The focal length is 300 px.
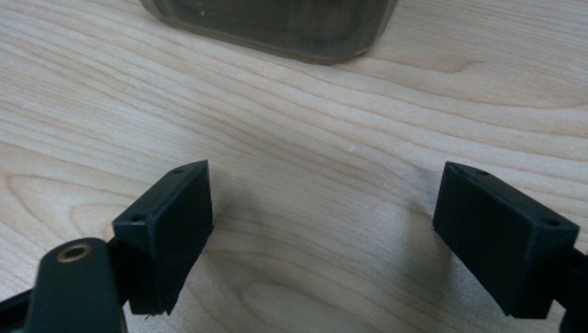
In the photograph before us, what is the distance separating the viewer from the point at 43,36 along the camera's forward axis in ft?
0.488

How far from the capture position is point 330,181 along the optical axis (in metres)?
0.110

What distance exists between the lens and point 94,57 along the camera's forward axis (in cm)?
14.1

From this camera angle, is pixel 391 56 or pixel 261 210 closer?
pixel 261 210

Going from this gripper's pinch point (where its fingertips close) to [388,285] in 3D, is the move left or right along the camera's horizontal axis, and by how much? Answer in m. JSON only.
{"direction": "right", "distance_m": 0.021}

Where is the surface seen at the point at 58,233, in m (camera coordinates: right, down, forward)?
(-0.080, 0.023, 0.102)

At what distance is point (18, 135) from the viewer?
12.1cm

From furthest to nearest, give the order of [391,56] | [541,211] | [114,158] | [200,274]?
1. [391,56]
2. [114,158]
3. [200,274]
4. [541,211]

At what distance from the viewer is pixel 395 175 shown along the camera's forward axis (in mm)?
111

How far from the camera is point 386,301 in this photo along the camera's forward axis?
90 mm

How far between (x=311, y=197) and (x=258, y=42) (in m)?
0.081

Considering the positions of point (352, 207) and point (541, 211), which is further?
point (352, 207)

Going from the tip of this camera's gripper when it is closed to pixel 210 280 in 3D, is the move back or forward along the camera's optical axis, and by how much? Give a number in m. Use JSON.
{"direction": "back", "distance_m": 0.019}

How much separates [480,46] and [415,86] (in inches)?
1.73

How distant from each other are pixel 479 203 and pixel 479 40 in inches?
4.25

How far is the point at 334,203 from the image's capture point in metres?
0.106

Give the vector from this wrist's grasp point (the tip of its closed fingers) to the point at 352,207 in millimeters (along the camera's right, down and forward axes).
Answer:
(12, 8, -8)

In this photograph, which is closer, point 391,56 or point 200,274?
point 200,274

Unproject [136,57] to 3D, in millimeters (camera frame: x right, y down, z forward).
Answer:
(-74, -51, 141)

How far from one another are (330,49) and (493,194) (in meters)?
0.092

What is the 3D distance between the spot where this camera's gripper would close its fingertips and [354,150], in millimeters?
19

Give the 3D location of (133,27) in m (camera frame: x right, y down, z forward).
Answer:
(-0.081, -0.070, 0.151)

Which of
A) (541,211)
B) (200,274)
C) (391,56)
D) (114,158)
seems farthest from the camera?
(391,56)

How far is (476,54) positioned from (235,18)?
11.4 cm

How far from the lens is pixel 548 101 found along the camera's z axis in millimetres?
126

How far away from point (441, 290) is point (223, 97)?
10.7 cm

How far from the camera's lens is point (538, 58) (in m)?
0.138
